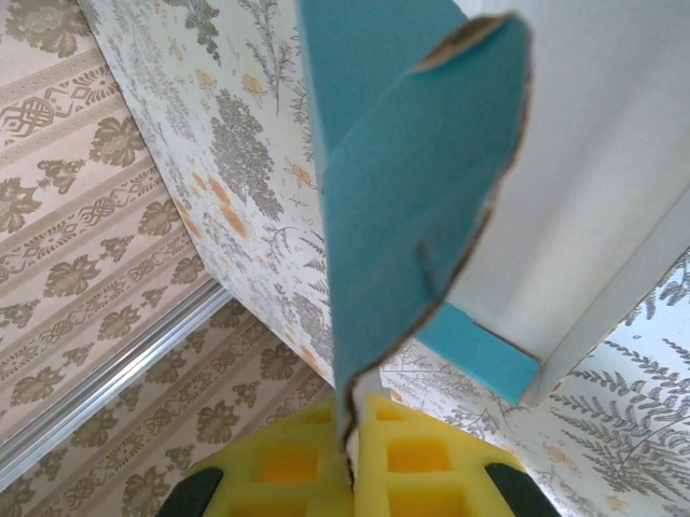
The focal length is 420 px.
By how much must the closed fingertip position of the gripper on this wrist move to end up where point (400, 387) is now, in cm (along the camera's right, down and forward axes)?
(5.1, 9.4, 32.8)

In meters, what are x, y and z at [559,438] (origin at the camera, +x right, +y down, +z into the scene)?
(0.138, 0.118, 0.273)

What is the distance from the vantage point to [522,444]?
1.035 ft

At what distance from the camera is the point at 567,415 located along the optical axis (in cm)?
24.8

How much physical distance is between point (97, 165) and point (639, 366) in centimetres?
53.3

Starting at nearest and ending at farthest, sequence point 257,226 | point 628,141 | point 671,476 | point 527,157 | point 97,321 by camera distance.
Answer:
point 628,141 → point 527,157 → point 671,476 → point 257,226 → point 97,321

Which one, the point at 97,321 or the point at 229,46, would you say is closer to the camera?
the point at 229,46

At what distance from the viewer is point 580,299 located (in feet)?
0.602

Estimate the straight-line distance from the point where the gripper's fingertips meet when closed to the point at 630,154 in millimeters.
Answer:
117

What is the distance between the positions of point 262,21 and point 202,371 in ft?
2.076

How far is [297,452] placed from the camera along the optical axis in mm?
71

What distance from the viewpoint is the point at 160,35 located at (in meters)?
0.294

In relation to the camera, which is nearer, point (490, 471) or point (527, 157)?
point (490, 471)

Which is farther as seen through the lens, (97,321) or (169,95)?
(97,321)

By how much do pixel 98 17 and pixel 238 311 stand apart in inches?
20.83

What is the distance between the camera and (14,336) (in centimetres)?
52.9

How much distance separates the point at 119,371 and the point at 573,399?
684 mm

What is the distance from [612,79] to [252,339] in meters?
0.707

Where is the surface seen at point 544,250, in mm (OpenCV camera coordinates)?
(84, -3, 179)

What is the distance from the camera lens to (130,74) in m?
0.381

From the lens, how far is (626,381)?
0.196 metres

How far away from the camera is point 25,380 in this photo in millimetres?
583

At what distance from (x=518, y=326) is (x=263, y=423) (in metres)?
0.554

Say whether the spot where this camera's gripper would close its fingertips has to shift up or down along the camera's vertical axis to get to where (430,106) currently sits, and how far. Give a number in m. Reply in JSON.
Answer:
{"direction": "up", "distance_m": 0.061}

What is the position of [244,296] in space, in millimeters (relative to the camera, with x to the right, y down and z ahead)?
(-161, 60, 651)

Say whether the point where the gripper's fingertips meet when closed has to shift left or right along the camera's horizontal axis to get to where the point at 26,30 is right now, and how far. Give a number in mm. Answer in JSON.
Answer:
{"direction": "left", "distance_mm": 276}

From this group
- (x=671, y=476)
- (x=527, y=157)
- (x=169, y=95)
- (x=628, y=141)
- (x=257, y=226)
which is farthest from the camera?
(x=257, y=226)
